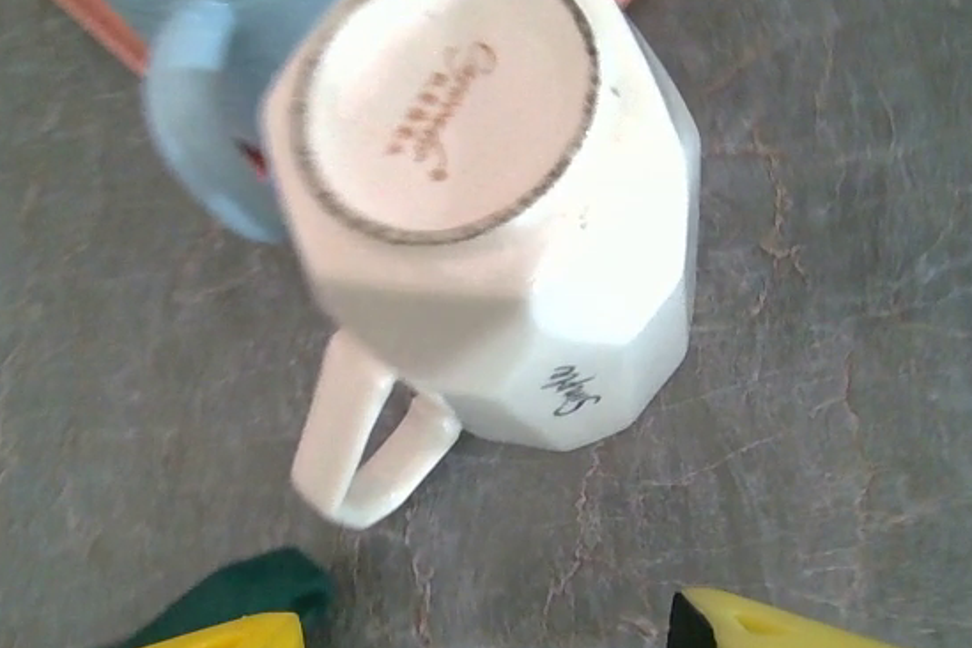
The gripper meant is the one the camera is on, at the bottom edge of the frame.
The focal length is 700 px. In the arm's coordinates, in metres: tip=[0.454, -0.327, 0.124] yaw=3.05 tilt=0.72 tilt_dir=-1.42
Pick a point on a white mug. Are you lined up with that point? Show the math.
White mug: at (484, 208)
Where the gripper would land, going straight down: (563, 582)
Error right in the image ≈ 0.003 m
Error up in the image ≈ 0.056 m
Image right, in the arm's axes = (cos(yaw), sin(yaw)) = (cos(3.05), sin(3.05)) = (-0.996, 0.091)
Image up, in the arm's axes = (-sin(yaw), cos(yaw)) = (-0.091, -0.996)
Move = error right × image right + error up × image up = 0.003 × (-0.996, 0.091) + 0.056 × (-0.091, -0.996) = (-0.008, -0.056) m
New position = tip + move = (0.454, -0.327) + (-0.008, -0.056) = (0.446, -0.383) m
Distance to move = √((-0.008)² + (-0.056)²) = 0.057 m
Lined up (within 0.02 m)? 0.057 ≥ 0.02, so no
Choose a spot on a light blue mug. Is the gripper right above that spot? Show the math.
Light blue mug: at (199, 110)
Where the gripper would land, going straight down: (563, 582)
Error right in the image ≈ -0.070 m
Error up in the image ≈ 0.105 m
Image right, in the arm's axes = (cos(yaw), sin(yaw)) = (cos(3.05), sin(3.05)) = (-0.996, 0.091)
Image up, in the arm's axes = (-sin(yaw), cos(yaw)) = (-0.091, -0.996)
Move = error right × image right + error up × image up = -0.070 × (-0.996, 0.091) + 0.105 × (-0.091, -0.996) = (0.060, -0.111) m
New position = tip + move = (0.454, -0.327) + (0.060, -0.111) = (0.514, -0.438) m
Distance to move = √(0.060² + (-0.111)²) = 0.126 m
Lined up (within 0.02 m)? 0.126 ≥ 0.02, so no
